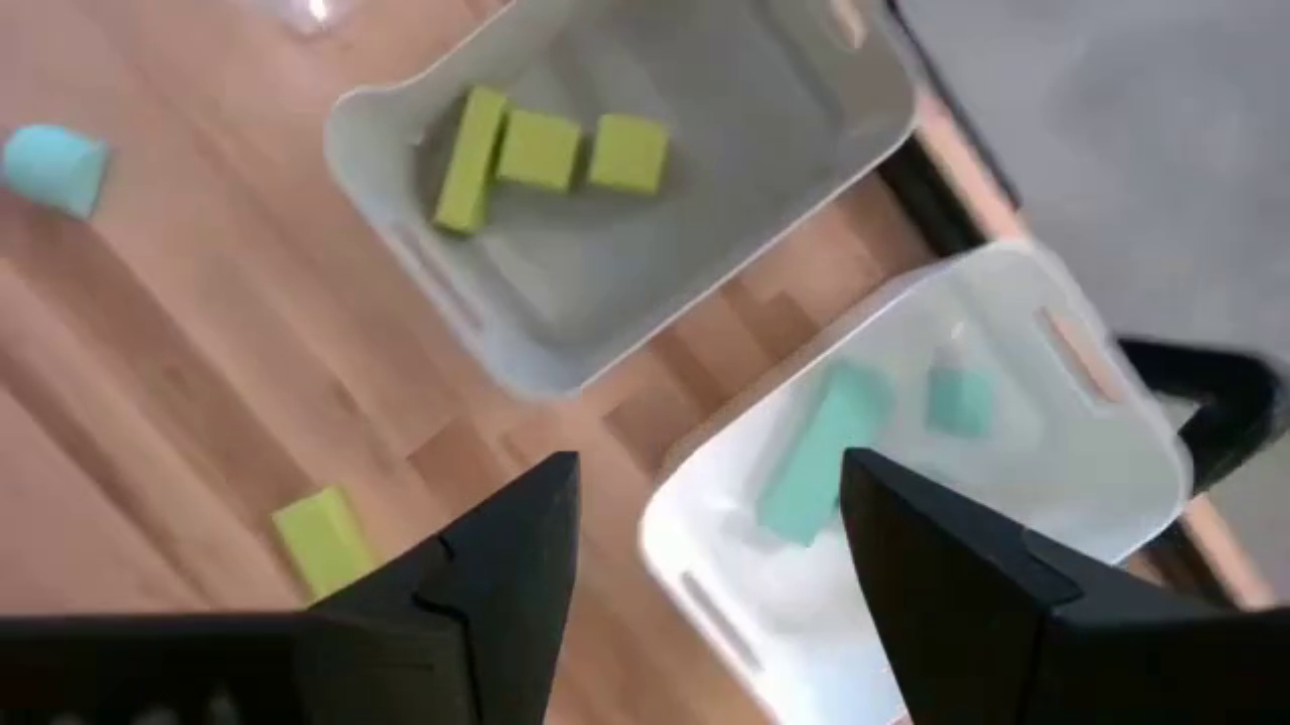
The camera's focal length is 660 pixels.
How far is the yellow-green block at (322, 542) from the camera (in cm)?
31.1
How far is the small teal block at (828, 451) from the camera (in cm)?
32.7
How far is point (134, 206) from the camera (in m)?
0.317
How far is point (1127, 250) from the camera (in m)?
1.222
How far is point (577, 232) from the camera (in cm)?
32.4
